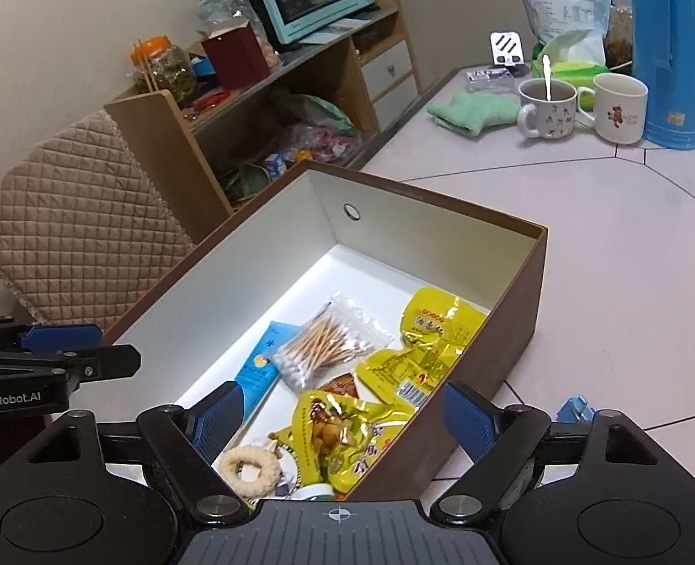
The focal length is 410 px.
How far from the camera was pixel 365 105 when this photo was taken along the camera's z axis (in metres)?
1.20

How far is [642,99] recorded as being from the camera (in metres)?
0.41

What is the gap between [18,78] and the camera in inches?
27.29

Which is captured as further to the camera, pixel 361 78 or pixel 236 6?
pixel 361 78

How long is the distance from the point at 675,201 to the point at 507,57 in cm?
44.2

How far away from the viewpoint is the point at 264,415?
1.144ft

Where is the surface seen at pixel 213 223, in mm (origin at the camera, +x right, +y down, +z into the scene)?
(-340, -150, 1003)

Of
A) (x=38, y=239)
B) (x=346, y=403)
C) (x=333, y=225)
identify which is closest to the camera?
(x=346, y=403)

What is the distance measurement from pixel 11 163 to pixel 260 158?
0.72 meters

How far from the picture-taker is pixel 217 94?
0.87 m

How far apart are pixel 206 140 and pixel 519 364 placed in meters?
1.17

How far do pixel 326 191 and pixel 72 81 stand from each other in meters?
0.92

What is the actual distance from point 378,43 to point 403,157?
895mm

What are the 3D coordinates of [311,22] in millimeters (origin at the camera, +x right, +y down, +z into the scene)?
(-100, -750, 1018)

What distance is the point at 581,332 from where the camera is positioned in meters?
0.32

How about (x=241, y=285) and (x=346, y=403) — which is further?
(x=241, y=285)

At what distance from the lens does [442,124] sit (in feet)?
2.00

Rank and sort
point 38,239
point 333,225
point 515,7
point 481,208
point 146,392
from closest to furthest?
point 481,208
point 146,392
point 333,225
point 38,239
point 515,7

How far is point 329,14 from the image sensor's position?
3.462 feet

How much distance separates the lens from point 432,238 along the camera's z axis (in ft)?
1.13

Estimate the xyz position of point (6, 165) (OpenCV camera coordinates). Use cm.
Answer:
(-86.3, -30.4, 74.9)

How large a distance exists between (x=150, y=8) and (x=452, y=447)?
4.200 ft

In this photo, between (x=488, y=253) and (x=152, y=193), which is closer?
(x=488, y=253)
